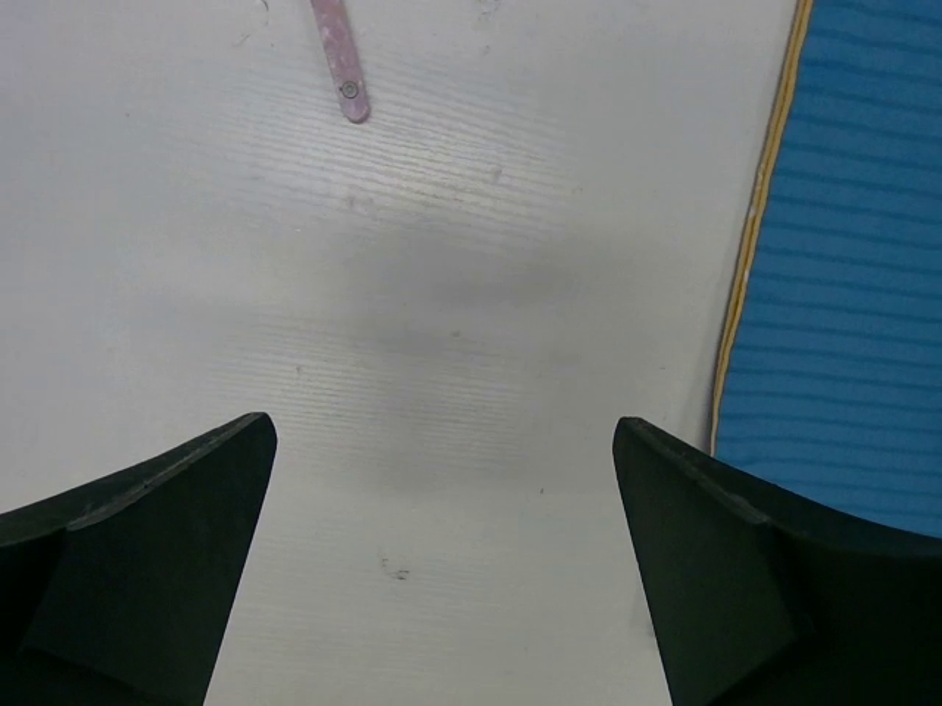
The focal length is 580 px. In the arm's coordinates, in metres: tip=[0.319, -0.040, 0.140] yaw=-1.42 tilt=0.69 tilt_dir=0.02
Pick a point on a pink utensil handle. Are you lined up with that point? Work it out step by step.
Pink utensil handle: pixel (355, 103)
Going straight down, the gripper lands at: (426, 346)
Offset right in the image ~ -0.029 m
Offset up in the image ~ 0.103 m
Image right, in the arm's axes = (cos(yaw), sin(yaw)) = (cos(-1.42), sin(-1.42)) = (0.150, -0.989)
Image up, in the arm's axes = (-sin(yaw), cos(yaw)) = (0.989, 0.150)
Move = offset right * image right + offset up * image up = -0.029 * (0.150, -0.989) + 0.103 * (0.989, 0.150) = (0.098, 0.044) m
Target = tip + move = (0.319, -0.040) + (0.098, 0.044) = (0.417, 0.004) m
Distance to move = sqrt(0.098**2 + 0.044**2) = 0.107 m
Lined up (within 0.02 m)? 0.107 >= 0.02, so no
